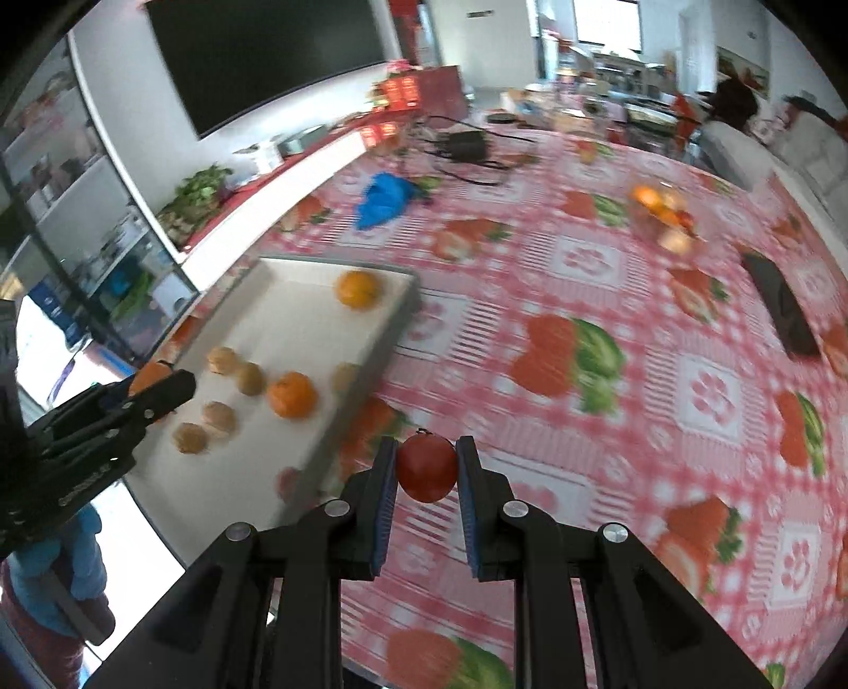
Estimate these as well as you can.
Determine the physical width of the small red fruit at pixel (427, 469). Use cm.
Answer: Approximately 2.3 cm
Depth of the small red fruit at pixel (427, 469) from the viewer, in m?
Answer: Approximately 0.102 m
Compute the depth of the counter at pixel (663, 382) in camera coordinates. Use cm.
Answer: Approximately 19.8 cm
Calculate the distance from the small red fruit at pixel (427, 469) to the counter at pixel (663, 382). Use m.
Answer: Approximately 0.202 m
